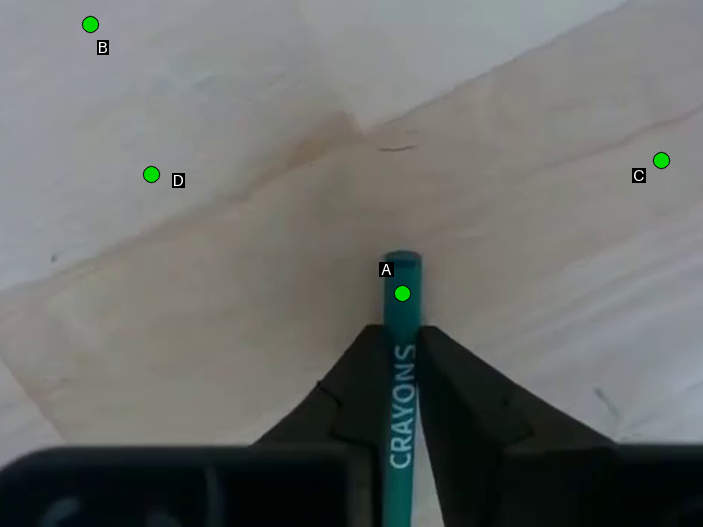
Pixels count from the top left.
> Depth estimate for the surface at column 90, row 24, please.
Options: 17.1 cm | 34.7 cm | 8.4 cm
8.4 cm
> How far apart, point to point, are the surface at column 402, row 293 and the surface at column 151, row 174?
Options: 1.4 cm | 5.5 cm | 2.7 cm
5.5 cm
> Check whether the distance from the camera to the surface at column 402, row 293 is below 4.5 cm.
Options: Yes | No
No
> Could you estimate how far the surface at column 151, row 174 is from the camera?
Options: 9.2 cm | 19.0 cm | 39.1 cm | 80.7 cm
9.2 cm
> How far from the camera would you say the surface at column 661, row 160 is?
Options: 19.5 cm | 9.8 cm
9.8 cm
